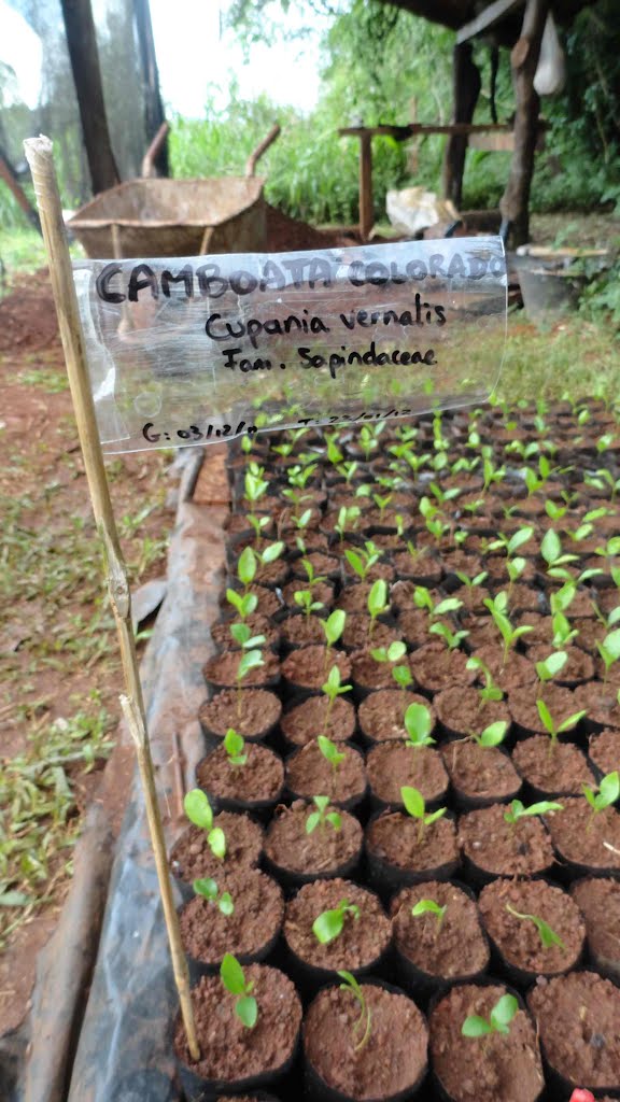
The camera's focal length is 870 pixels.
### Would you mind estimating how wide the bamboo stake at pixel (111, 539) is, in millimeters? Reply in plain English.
The true width of the bamboo stake at pixel (111, 539) is 7 mm.

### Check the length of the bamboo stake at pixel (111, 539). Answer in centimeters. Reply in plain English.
The real-world length of the bamboo stake at pixel (111, 539) comes to approximately 46.8 cm.

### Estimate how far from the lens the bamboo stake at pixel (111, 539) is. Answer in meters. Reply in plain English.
The distance between the lens and the bamboo stake at pixel (111, 539) is 0.450 m.

